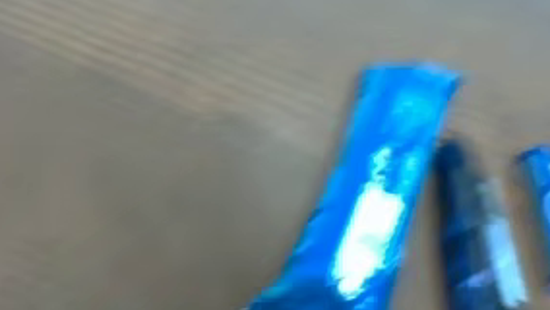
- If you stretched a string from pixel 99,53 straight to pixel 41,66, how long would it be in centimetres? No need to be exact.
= 3
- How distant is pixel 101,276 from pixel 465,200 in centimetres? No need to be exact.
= 16
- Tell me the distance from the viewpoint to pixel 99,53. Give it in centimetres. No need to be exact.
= 35
